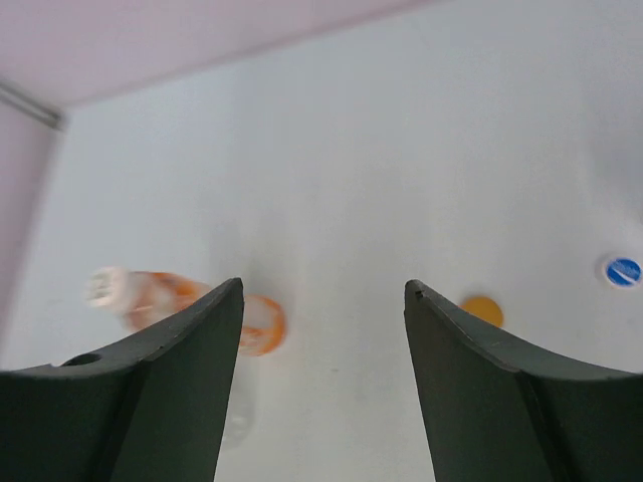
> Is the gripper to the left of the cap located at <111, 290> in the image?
no
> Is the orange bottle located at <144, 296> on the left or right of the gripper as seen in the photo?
left
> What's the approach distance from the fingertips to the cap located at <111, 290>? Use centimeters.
6.0 cm
